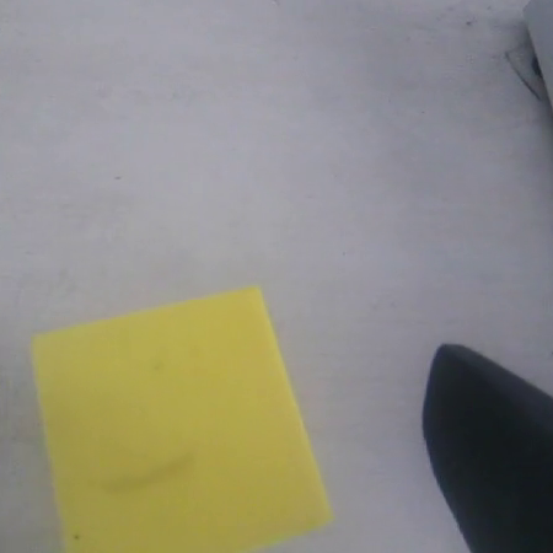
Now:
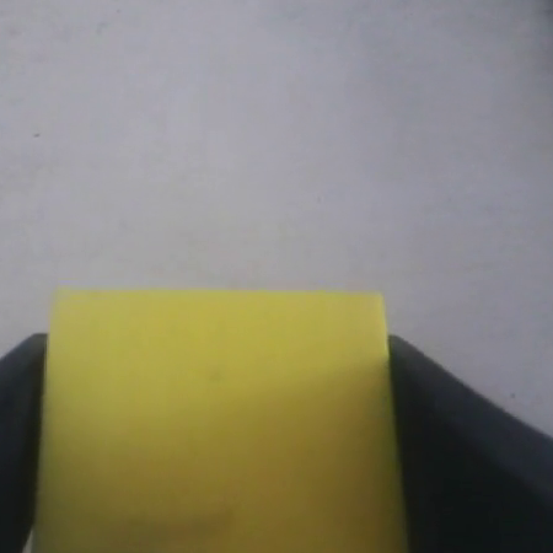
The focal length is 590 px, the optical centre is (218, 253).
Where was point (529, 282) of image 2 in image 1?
[510, 338]
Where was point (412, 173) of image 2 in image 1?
[419, 240]
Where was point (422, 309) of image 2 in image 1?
[421, 351]
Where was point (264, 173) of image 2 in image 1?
[299, 227]
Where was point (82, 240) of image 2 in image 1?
[148, 266]
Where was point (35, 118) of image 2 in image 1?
[116, 164]
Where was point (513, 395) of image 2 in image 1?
hidden
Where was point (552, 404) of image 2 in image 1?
hidden
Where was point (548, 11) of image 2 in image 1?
[539, 120]
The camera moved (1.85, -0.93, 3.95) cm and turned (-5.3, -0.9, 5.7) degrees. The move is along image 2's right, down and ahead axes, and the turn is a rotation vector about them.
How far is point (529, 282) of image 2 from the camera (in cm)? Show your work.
Match in image 1: (510, 338)
Lens distortion: small
Without the rotation = (510, 338) rotated by (5.3, 0.9, -5.7) degrees = (524, 254)
Shift in y = 254 − 282 = -28 px
Pixels from centre = 254 − 253 = 1 px
Depth = (focal length × move down − pixels from centre × move ahead) ÷ shift = (590 × (-0.93) − 1 × 3.95) ÷ (-28) = (-548.7 − 3.95) ÷ (-28) = -552.65 ÷ (-28) = 19.7 cm
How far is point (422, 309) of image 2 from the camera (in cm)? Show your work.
Match in image 1: (421, 351)
Lens distortion: small
Without the rotation = (421, 351) rotated by (5.3, 0.9, -5.7) degrees = (435, 275)
Shift in y = 275 − 309 = -34 px
Pixels from centre = 275 − 253 = 22 px
Depth = (focal length × move down − pixels from centre × move ahead) ÷ shift = (590 × (-0.93) − 22 × 3.95) ÷ (-34) = (-548.7 − 86.9) ÷ (-34) = -635.6 ÷ (-34) = 18.7 cm
